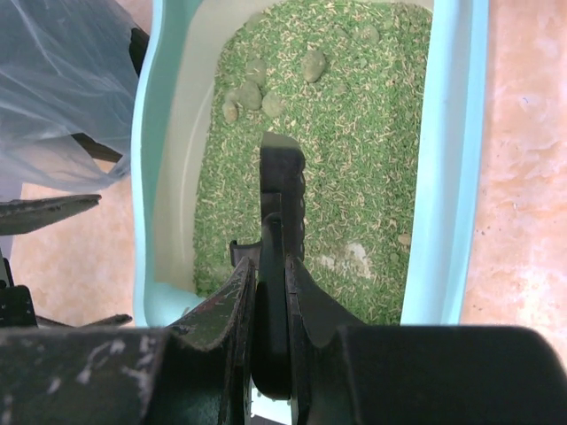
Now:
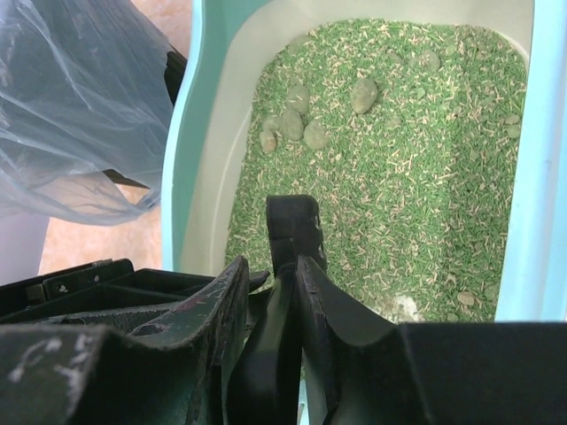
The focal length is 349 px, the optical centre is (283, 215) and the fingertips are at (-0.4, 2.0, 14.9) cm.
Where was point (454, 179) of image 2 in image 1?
[392, 137]
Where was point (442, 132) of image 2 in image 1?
[382, 96]
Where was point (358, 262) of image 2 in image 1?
[314, 216]
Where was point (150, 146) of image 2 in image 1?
[118, 113]
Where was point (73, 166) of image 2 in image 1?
[45, 129]
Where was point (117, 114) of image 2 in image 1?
[86, 81]
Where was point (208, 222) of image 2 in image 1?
[177, 188]
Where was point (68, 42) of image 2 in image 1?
[36, 12]
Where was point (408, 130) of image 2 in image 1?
[353, 96]
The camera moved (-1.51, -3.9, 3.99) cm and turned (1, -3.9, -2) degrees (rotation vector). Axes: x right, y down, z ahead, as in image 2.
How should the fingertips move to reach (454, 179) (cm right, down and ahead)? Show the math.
Match in image 1: (392, 137)
Lens distortion: small
Corrected for the turn = (392, 137) rotated by (-1, 3.9, 2) degrees = (421, 146)
Disparity in x = 421 − 454 = -33 px
Pixels from centre = 421 − 283 = 138 px
Depth = (focal length × move right − pixels from centre × move ahead) / disparity = (349 × (-1.51) − 138 × 3.99) / (-33) = (-526.99 − 550.62) / (-33) = -1077.61 / (-33) = 32.7 cm
Right of the camera ≈ 16.2 cm
Down from the camera ≈ -3.4 cm
From the fingertips = (right, down, depth) − fingertips = (16.2, -3.4, 32.7) − (-0.4, 2.0, 14.9) = (16.6, -5.4, 17.8) cm
If I closed now, would that point be between the fingertips? no
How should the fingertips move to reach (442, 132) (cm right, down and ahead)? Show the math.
Match in image 1: (382, 96)
Lens distortion: small
Corrected for the turn = (382, 96) rotated by (-1, 3.9, 2) degrees = (412, 104)
Disparity in x = 412 − 442 = -30 px
Pixels from centre = 412 − 283 = 129 px
Depth = (focal length × move right − pixels from centre × move ahead) / disparity = (349 × (-1.51) − 129 × 3.99) / (-30) = (-526.99 − 514.71) / (-30) = -1041.7 / (-30) = 34.7 cm
Right of the camera ≈ 16.0 cm
Down from the camera ≈ -8.4 cm
From the fingertips = (right, down, depth) − fingertips = (16.0, -8.4, 34.7) − (-0.4, 2.0, 14.9) = (16.4, -10.4, 19.8) cm
If I closed now, would that point be between the fingertips? no
